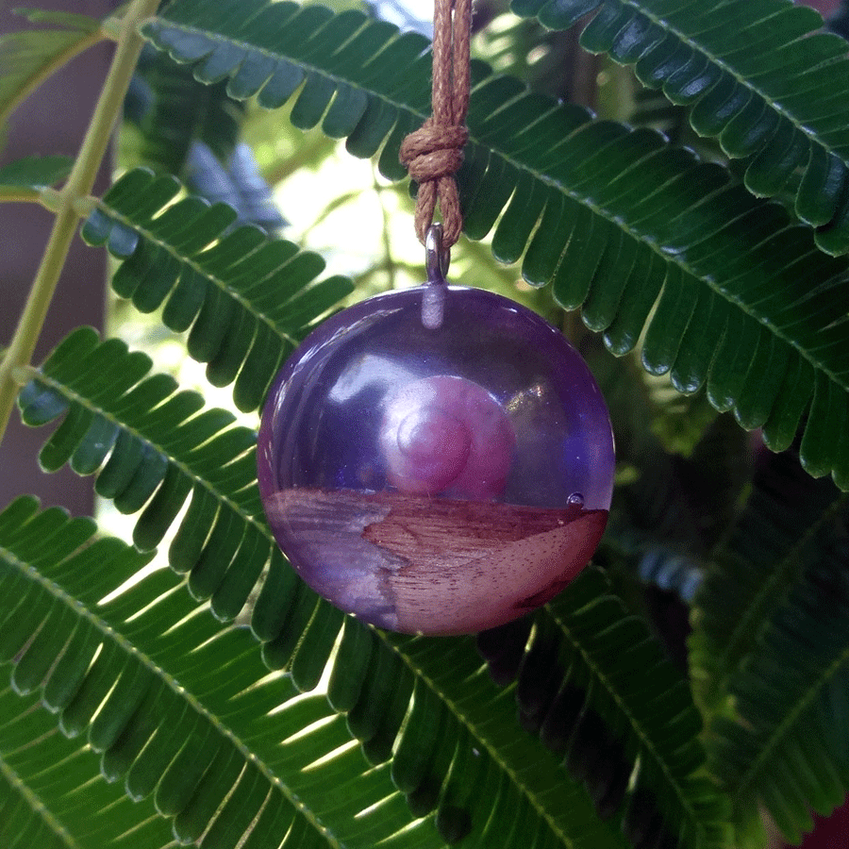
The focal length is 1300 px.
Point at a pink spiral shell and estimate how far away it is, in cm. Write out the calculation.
Location: (446, 440)
Opposite edges: (385, 411), (509, 468)
Size in the image = √((509 - 385)² + (468 - 411)²) = 136 px
Real size ≈ 1.2 cm
Distance from the camera = focal length × real size / size in the image = 1300 × 1.2 / 136 = 11.5 cm
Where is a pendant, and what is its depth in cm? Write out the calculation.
Location: (436, 459)
Opposite edges: (345, 309), (529, 609)
Size in the image = √((529 - 345)² + (609 - 309)²) = 352 px
Real size ≈ 3.0 cm
Distance from the camera = focal length × real size / size in the image = 1300 × 3.0 / 352 = 11.1 cm
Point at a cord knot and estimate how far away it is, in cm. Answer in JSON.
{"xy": [434, 151], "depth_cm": 12.2}
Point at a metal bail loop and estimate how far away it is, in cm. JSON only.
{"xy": [435, 278], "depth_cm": 12.3}
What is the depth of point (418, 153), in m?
0.12
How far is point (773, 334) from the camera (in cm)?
12.7
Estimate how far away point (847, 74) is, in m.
0.12
